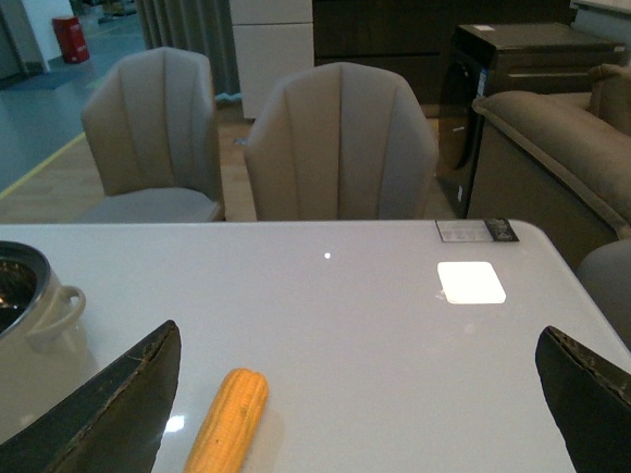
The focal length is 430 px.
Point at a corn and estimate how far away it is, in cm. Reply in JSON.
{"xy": [224, 430], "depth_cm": 40.0}
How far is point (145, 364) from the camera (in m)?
0.08
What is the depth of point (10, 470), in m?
0.06
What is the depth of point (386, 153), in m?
1.01
